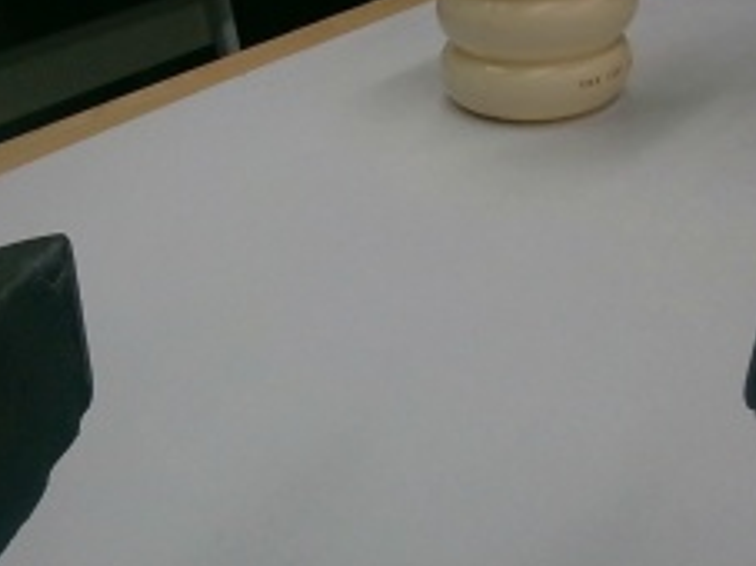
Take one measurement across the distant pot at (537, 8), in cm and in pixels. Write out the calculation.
Real size ≈ 9.8 cm
Edges: (437, 11), (634, 11)
Apparent size = 634 - 437 = 197 px
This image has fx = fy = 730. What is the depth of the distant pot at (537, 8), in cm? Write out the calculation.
Depth = focal length × real size / apparent size = 730 × 9.8 / 197 = 36.3 cm
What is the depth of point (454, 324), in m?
0.262
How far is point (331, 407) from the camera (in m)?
0.235
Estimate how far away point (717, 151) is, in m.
0.345
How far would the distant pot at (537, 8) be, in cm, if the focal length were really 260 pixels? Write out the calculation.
Depth = focal length × real size / apparent size = 260 × 9.8 / 197 = 12.9 cm
